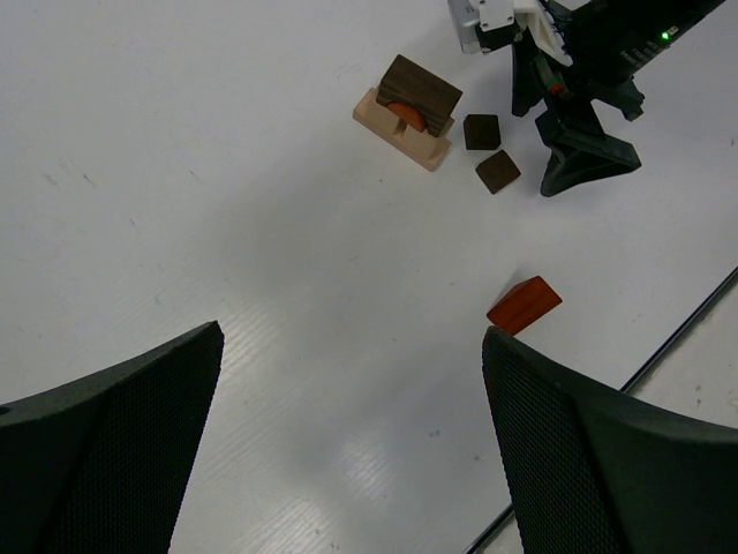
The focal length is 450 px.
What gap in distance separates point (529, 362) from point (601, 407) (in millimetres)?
27

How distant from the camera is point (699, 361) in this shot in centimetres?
41.1

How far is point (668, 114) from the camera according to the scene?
465 mm

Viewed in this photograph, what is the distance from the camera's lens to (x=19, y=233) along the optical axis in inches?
14.21

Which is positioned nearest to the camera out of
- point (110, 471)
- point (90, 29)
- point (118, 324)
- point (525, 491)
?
point (110, 471)

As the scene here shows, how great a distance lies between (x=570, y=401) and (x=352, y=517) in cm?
31.7

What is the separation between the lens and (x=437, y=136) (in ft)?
1.22

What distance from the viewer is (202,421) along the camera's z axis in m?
0.13

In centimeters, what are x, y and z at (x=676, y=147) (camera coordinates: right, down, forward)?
(31.7, -13.6, 45.8)

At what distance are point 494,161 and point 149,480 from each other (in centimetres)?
38.6

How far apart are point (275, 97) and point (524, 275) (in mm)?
279

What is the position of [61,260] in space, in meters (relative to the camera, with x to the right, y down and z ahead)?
(-0.247, -0.016, 0.361)

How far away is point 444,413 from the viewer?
37.7cm

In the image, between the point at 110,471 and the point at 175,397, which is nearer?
the point at 110,471

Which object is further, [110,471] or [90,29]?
[90,29]

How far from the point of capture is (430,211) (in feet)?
1.34

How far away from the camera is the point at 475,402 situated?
38.2 cm

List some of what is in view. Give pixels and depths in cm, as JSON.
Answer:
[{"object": "dark brown block", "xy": [418, 94], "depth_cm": 34.2}]
